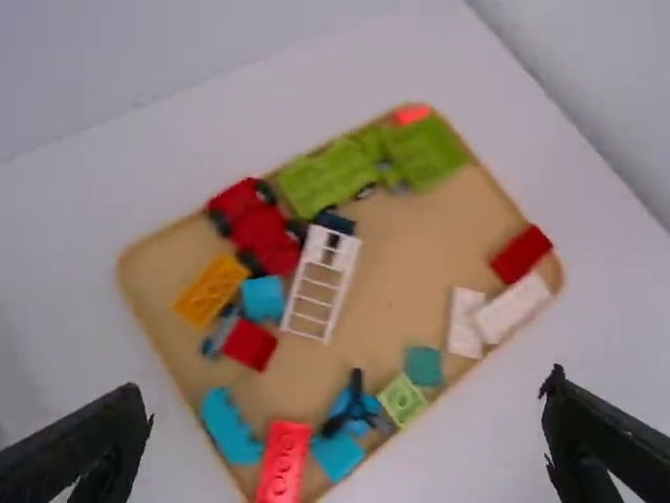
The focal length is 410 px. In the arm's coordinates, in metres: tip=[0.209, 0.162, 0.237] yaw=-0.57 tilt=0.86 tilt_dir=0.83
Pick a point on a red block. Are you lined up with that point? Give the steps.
Red block: at (531, 245)
Spot straight below the gripper: (283, 417)
Error right in the image ≈ 0.245 m
Error up in the image ≈ 0.163 m
Image right, in the arm's axes = (cos(yaw), sin(yaw)) = (cos(-0.57), sin(-0.57)) = (0.842, -0.540)
Image up, in the arm's axes = (-sin(yaw), cos(yaw)) = (0.540, 0.842)
Move = error right × image right + error up × image up = 0.245 × (0.842, -0.540) + 0.163 × (0.540, 0.842) = (0.294, 0.005) m
New position = tip + move = (0.209, 0.162) + (0.294, 0.005) = (0.503, 0.167) m
Distance to move = √(0.294² + 0.005²) = 0.294 m
Lined up (within 0.02 m)? 0.294 ≥ 0.02, so no
